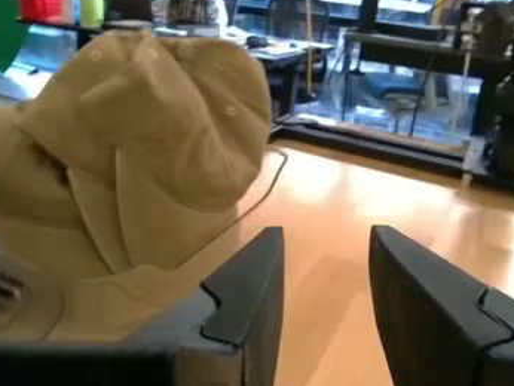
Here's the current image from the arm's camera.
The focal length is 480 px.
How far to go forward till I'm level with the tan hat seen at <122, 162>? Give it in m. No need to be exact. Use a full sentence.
Along the tool axis, the tan hat seen at <122, 162> sits beyond the tool tip by 0.21 m.
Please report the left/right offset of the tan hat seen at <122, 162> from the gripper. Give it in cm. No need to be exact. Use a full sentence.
The lateral move that lines the hand up with the tan hat seen at <122, 162> is 11 cm to the left.
